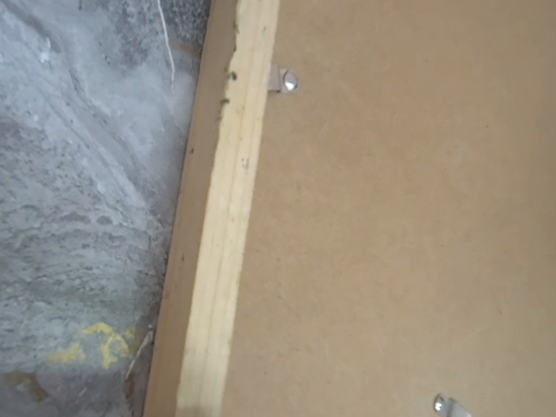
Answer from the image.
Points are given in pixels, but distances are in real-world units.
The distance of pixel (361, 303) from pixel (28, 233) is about 12 cm.
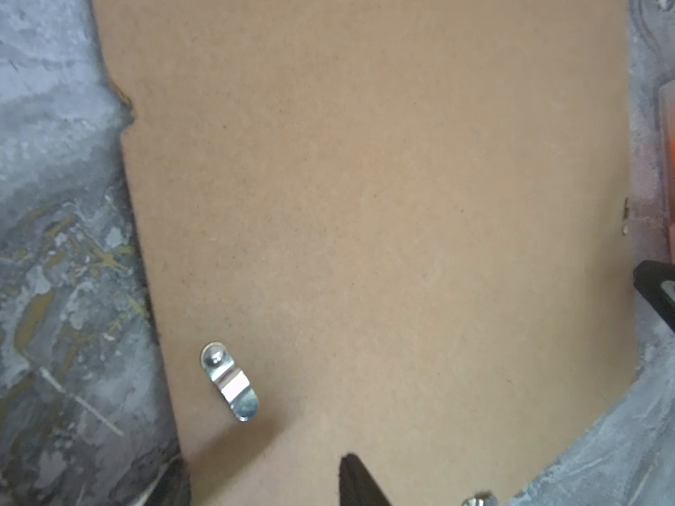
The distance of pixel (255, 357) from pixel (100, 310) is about 5 cm.
